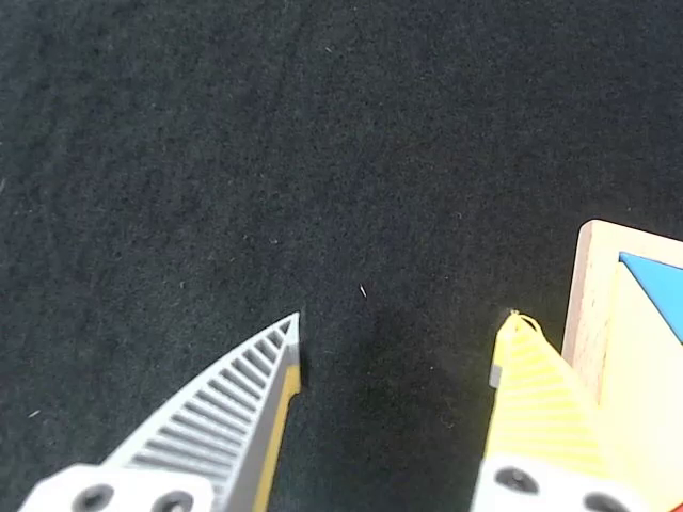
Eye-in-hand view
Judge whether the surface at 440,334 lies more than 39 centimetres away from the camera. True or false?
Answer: False.
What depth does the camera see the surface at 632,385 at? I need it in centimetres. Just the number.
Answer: 15.9
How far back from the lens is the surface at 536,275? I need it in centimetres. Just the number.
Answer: 17.1
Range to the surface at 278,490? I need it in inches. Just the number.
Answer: 5.9
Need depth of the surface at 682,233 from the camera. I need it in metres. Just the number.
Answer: 0.177
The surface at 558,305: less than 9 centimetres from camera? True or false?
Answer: False.
